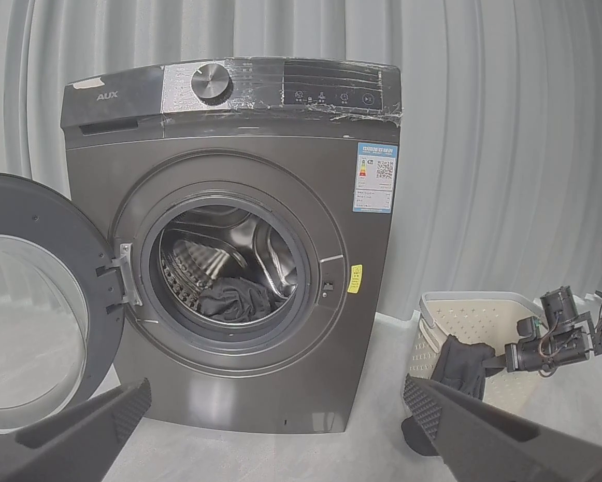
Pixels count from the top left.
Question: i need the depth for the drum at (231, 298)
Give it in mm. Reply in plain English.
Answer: The camera's distance to the drum at (231, 298) comes out to 619 mm.

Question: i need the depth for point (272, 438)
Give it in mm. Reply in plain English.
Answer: The camera's distance to point (272, 438) comes out to 617 mm.

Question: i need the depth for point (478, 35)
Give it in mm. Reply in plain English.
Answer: The camera's distance to point (478, 35) comes out to 797 mm.

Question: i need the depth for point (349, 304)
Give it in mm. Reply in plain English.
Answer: The camera's distance to point (349, 304) comes out to 498 mm.

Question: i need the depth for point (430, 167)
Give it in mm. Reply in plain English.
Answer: The camera's distance to point (430, 167) comes out to 976 mm.

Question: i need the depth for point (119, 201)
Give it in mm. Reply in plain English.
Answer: The camera's distance to point (119, 201) comes out to 414 mm.

